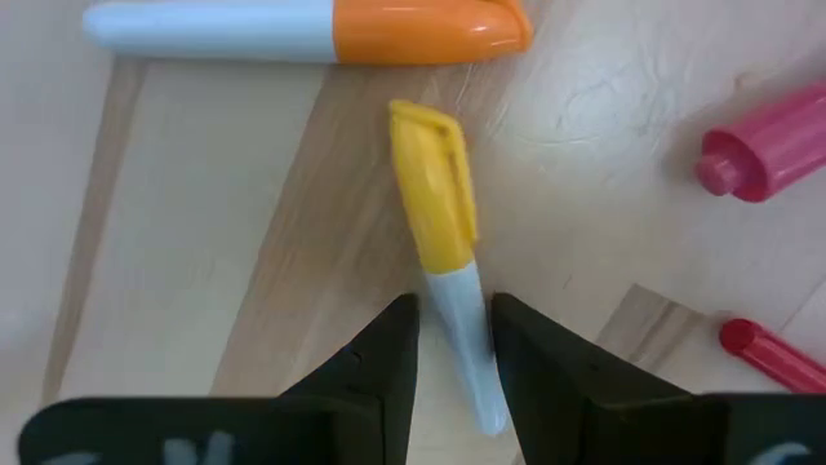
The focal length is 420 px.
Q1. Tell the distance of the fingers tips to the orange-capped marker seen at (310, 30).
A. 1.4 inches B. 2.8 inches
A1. B

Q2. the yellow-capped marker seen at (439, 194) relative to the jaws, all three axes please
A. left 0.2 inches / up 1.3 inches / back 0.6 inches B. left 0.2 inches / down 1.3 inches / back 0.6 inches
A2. A

